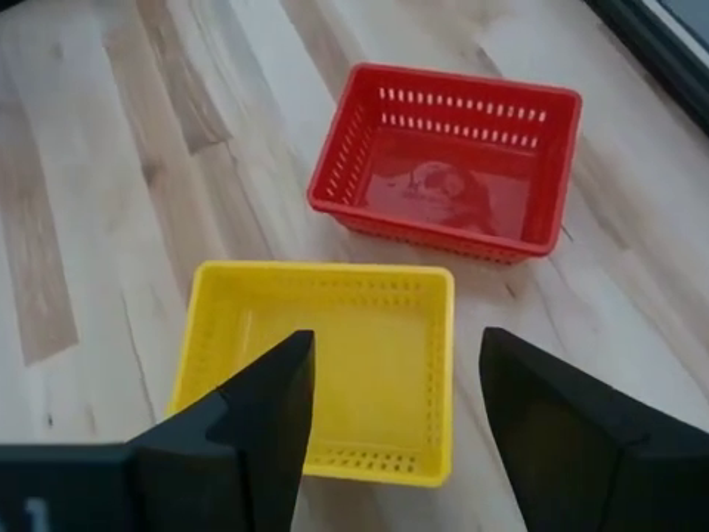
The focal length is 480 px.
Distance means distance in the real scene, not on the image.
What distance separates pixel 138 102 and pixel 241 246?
19.5cm

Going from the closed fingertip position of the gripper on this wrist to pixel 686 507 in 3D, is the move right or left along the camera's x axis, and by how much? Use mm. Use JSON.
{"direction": "right", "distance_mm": 25}

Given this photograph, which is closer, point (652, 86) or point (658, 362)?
point (658, 362)

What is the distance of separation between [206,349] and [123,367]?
0.343 ft

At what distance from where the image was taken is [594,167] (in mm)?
356

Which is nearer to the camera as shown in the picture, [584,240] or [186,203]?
[584,240]

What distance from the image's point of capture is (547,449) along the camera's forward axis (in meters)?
0.076

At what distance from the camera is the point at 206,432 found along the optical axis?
6.1cm

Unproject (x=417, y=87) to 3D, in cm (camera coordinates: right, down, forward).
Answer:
(4.4, -12.6, 34.0)

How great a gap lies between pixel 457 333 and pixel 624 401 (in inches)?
10.31

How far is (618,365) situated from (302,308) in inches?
8.27

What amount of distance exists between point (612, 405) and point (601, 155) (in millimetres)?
340

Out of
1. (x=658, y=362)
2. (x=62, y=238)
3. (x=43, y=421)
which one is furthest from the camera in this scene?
(x=62, y=238)

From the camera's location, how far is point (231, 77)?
0.442 m

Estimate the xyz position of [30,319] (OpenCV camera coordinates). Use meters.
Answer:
(-0.263, 0.044, 0.380)

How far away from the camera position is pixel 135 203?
0.406m

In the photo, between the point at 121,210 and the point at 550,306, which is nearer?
the point at 550,306

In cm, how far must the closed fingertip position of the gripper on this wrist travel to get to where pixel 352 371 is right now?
22.0

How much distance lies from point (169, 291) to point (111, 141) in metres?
0.170

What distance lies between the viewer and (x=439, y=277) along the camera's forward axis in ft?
0.885

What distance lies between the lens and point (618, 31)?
395mm

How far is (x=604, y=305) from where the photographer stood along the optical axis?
1.048 feet

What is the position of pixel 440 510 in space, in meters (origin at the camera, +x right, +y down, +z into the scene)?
(0.052, 0.148, 0.289)

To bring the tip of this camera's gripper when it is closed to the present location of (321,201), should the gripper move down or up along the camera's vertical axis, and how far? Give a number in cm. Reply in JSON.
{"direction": "up", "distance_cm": 6.1}

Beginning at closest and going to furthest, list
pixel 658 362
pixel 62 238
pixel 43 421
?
1. pixel 658 362
2. pixel 43 421
3. pixel 62 238

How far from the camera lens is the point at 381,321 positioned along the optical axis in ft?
1.084

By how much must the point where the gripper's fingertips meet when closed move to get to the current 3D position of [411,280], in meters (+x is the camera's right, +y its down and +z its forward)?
(0.024, -0.011, 0.172)
